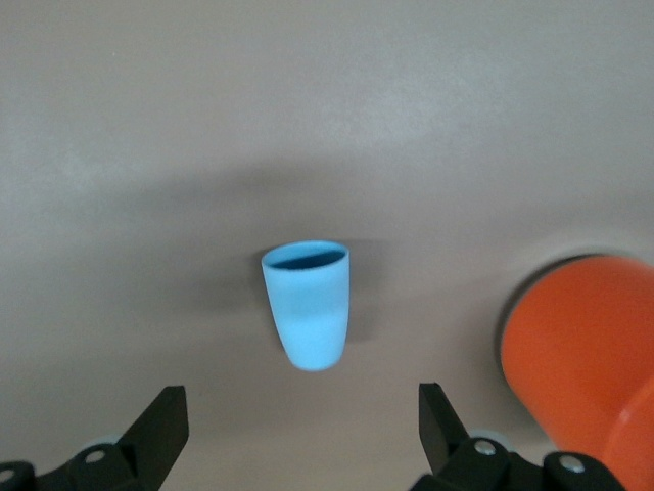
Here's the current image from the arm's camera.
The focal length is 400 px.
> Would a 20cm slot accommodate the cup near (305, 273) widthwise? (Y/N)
Y
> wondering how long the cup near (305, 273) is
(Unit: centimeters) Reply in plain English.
The actual length of the cup near (305, 273) is close to 12.1cm.
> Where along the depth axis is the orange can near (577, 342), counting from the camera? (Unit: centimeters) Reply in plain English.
In camera coordinates, the orange can near (577, 342) has a depth of 30.2cm.
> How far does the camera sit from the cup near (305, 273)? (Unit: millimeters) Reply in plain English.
The cup near (305, 273) appears at a camera distance of 327mm.
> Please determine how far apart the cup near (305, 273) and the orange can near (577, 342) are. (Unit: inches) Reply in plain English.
The 3D distance between the cup near (305, 273) and the orange can near (577, 342) comes to 8.6in.
